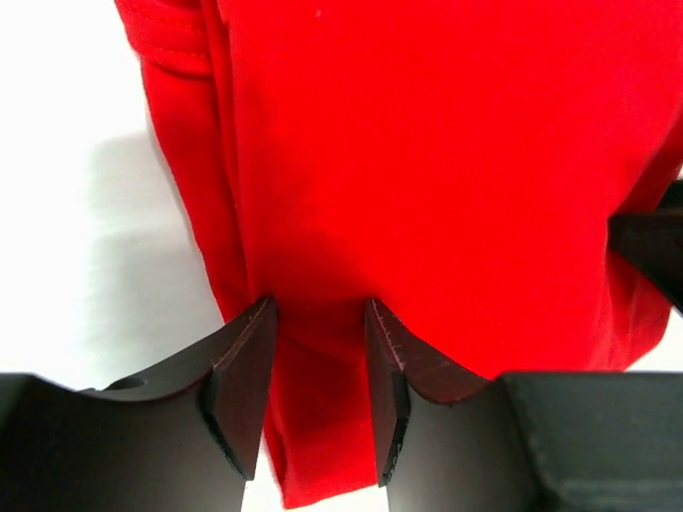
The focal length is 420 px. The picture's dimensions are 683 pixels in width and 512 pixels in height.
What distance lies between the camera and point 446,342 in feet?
0.57

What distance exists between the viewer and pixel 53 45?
106 mm

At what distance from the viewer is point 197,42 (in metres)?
0.12

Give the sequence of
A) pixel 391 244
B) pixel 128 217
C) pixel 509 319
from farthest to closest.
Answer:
pixel 509 319, pixel 391 244, pixel 128 217

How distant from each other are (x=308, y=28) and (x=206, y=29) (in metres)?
0.03

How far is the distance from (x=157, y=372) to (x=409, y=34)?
12.3cm

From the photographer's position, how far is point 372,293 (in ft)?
0.51

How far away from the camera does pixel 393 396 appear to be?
8.1 cm

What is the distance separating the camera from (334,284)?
147 mm

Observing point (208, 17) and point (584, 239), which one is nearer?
point (208, 17)

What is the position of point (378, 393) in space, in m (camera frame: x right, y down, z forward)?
(0.012, 0.034, 0.109)

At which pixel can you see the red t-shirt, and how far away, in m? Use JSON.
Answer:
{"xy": [427, 160], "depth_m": 0.149}

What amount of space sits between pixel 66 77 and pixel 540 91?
15.8cm

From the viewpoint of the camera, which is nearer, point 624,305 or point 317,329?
point 317,329

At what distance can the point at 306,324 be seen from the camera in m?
0.15

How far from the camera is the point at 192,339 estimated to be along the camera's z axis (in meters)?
0.15

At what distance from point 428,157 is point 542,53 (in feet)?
0.20

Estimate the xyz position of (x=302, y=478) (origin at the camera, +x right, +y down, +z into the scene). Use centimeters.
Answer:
(-1.2, 8.3, 15.9)
